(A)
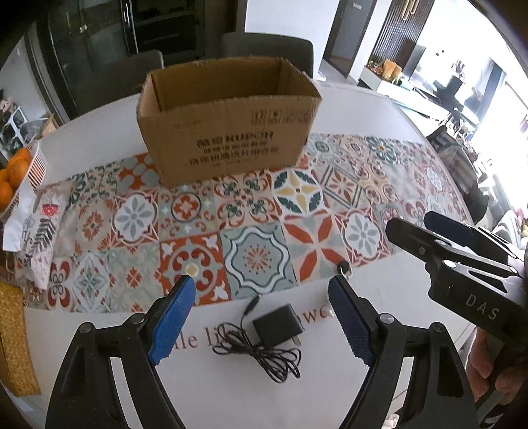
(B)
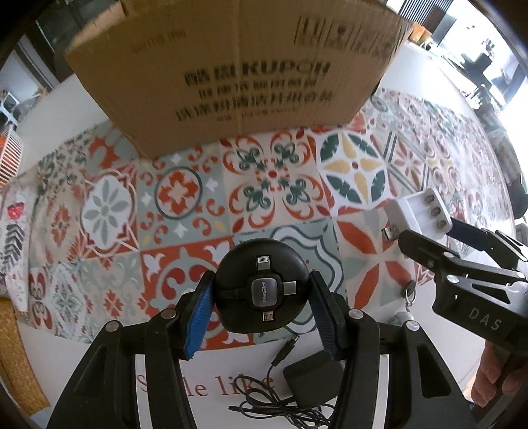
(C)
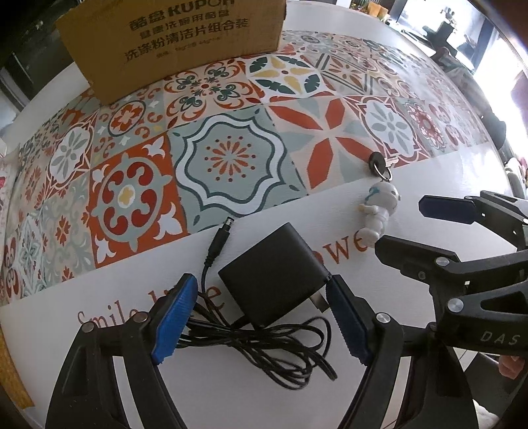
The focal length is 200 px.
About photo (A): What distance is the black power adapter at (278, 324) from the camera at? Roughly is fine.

approximately 22 centimetres

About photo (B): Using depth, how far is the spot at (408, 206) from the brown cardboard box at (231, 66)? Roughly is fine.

approximately 16 centimetres

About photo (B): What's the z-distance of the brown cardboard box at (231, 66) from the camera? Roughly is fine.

approximately 10 centimetres

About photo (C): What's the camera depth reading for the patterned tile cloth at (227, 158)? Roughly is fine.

approximately 15 centimetres

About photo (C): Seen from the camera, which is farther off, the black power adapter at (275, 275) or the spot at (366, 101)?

the spot at (366, 101)

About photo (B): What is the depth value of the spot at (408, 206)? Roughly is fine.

approximately 13 centimetres

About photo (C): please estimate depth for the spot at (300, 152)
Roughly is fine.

approximately 16 centimetres

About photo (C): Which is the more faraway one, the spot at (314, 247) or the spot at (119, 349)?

the spot at (314, 247)

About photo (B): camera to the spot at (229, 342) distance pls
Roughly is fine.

approximately 16 centimetres

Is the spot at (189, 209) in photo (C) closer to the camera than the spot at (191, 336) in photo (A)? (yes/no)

yes

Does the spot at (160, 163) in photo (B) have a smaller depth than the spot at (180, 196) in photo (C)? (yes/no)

no

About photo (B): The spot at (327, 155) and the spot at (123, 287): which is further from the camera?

the spot at (327, 155)

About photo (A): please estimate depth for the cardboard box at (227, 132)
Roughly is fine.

approximately 24 centimetres

